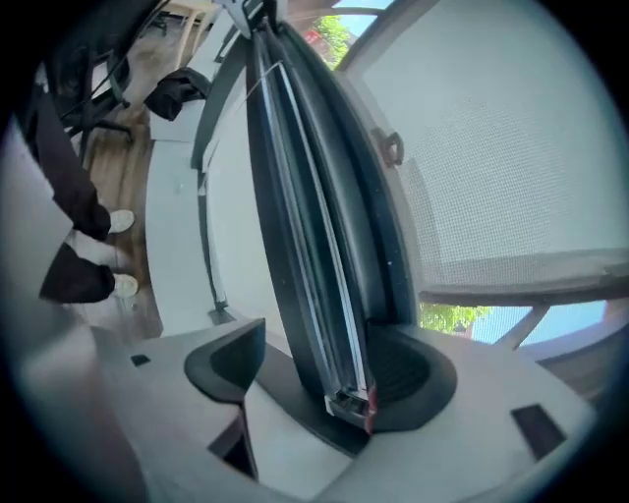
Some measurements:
point (422, 180) camera range - 11.3 in
point (183, 241) camera range - 26.1 in
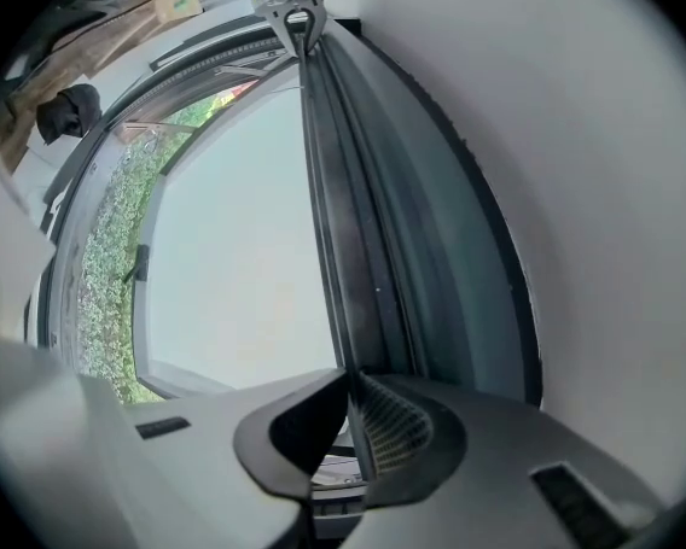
point (193, 193) camera range - 16.0 in
point (190, 298) camera range - 13.1 in
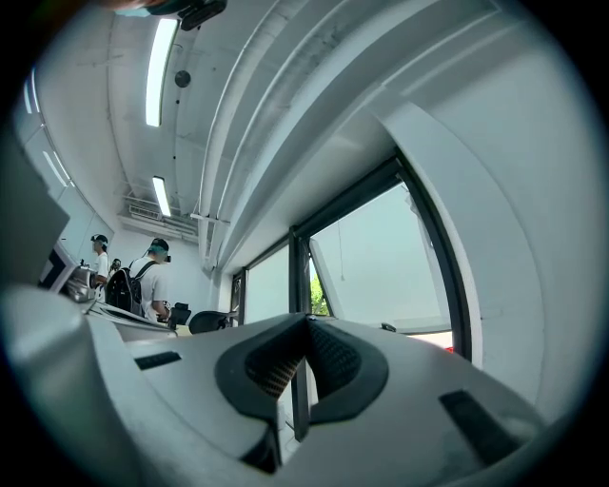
point (421, 264) camera range - 23.1 in
point (249, 238) camera range - 53.6 in
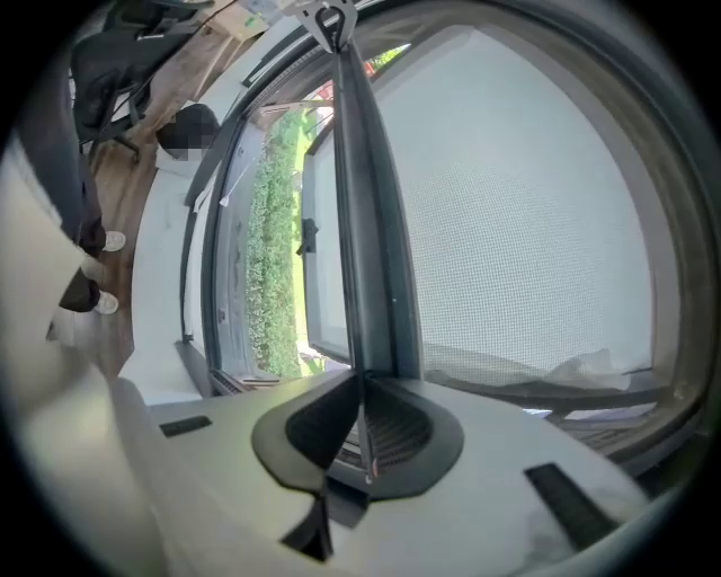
point (237, 238) camera range - 16.0 in
point (223, 283) camera range - 13.8 in
